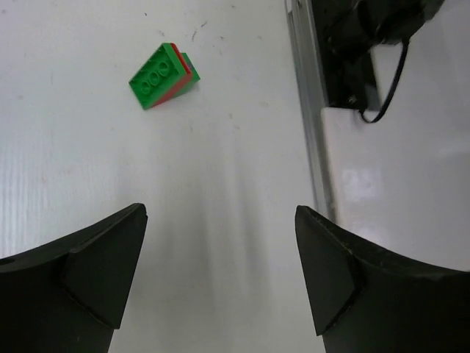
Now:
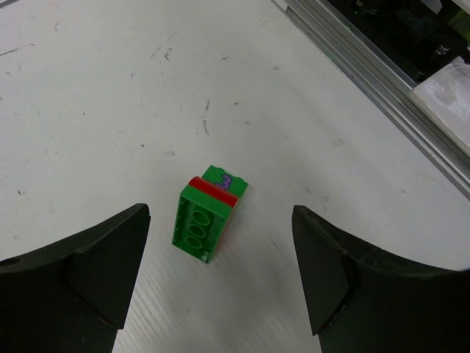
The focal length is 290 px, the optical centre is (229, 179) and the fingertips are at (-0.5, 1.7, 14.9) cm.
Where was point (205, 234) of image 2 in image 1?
[157, 84]
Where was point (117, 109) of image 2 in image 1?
out of view
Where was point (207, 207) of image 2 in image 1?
[174, 63]
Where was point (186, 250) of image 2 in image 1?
[136, 92]
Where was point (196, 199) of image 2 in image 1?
[170, 54]
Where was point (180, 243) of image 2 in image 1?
[135, 83]
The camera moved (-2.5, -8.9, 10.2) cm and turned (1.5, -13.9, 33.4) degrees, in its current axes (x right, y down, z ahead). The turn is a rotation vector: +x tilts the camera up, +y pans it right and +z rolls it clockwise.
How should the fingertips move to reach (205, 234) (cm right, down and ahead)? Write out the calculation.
Match in image 1: (157, 84)
Lens distortion: small
Corrected for the turn = (157, 84) rotated by (-1.5, 13.9, -33.4) degrees = (190, 129)
Parallax in y = 129 - 234 = -105 px
Pixels from centre = 129 - 179 = -50 px
Depth = (focal length * move down - pixels from centre * move ahead) / parallax = (290 * (-8.9) - (-50) * 10.2) / (-105) = (-2581 - (-510)) / (-105) = -2071 / (-105) = 19.7 cm
Right of the camera = (x - centre x) * depth / focal length = (205 - 229) * 19.7 / 290 = -1.6 cm
Down from the camera = (y - centre y) * depth / focal length = (234 - 179) * 19.7 / 290 = 3.7 cm
From the fingertips = (right, down, depth) - fingertips = (-1.6, 3.7, 19.7) - (-0.5, 1.7, 14.9) = (-1.1, 2.0, 4.8) cm
Between the fingers? no
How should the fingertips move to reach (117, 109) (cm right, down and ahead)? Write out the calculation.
Match in image 1: out of view, so can't triangulate
Depth by eye ~ 25.8 cm
Right of the camera = (x - centre x) * depth / focal length = (117 - 229) * 25.8 / 290 = -10.0 cm
Down from the camera = (y - centre y) * depth / focal length = (109 - 179) * 25.8 / 290 = -6.2 cm
From the fingertips = (right, down, depth) - fingertips = (-10.0, -6.2, 25.8) - (-0.5, 1.7, 14.9) = (-9.5, -7.9, 10.9) cm
Between the fingers? no
